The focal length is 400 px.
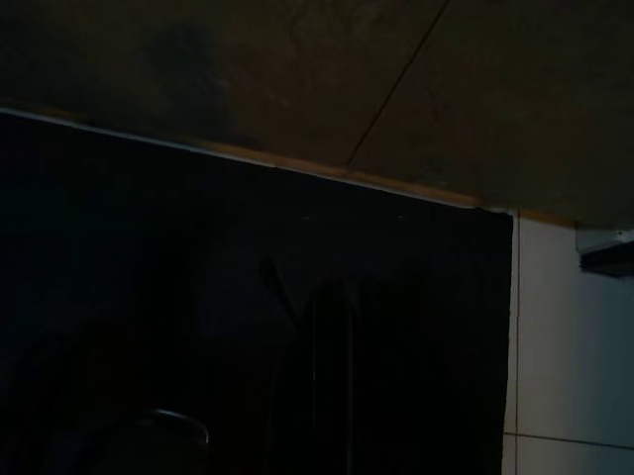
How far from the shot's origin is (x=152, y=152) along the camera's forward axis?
28.93 inches

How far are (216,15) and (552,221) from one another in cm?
77.4

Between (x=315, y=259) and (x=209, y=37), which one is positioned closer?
(x=209, y=37)

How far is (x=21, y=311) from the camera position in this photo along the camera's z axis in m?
0.64

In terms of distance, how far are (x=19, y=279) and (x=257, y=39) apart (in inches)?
22.17

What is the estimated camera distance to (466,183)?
66.8cm

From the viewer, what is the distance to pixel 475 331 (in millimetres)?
763

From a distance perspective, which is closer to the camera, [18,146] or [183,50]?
[183,50]

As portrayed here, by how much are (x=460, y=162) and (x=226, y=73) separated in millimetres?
357

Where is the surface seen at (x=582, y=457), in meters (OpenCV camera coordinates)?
(0.492, 0.424, 0.742)

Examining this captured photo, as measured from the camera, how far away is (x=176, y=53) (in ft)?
1.49

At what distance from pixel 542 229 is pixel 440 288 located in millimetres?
276

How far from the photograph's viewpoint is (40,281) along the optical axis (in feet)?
2.16

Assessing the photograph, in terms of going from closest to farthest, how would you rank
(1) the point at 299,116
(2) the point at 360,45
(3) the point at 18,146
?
(2) the point at 360,45 < (1) the point at 299,116 < (3) the point at 18,146

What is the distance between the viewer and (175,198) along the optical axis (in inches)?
28.44

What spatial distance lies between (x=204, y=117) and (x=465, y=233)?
1.760 feet

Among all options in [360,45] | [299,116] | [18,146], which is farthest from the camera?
[18,146]

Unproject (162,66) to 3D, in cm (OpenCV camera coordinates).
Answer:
(-18.5, -19.4, 48.0)

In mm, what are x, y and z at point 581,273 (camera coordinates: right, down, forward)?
(557, 94, 843)

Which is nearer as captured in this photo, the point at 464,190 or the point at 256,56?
the point at 256,56

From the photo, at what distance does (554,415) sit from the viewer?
753 millimetres

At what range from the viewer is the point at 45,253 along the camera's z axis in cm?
67.0

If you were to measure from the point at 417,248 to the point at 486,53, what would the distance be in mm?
439
